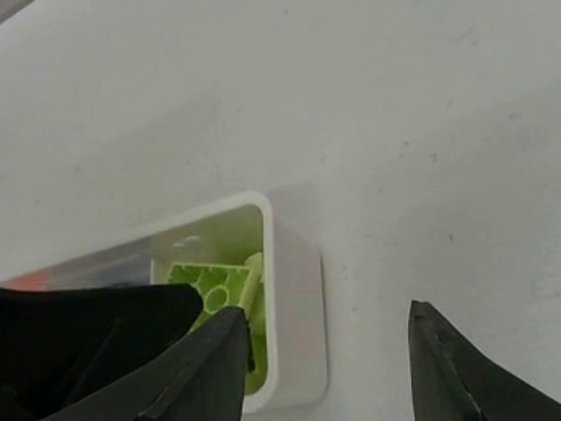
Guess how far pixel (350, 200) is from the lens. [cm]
Roughly 34.1 centimeters from the viewpoint.
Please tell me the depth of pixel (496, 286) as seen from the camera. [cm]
Maybe 28.1 centimeters.
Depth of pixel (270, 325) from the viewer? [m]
It's 0.268 meters away.
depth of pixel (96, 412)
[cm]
It's about 8.8 centimeters away.
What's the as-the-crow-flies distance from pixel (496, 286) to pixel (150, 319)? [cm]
I'd say 15.1 centimeters.
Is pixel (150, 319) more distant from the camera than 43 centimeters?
no
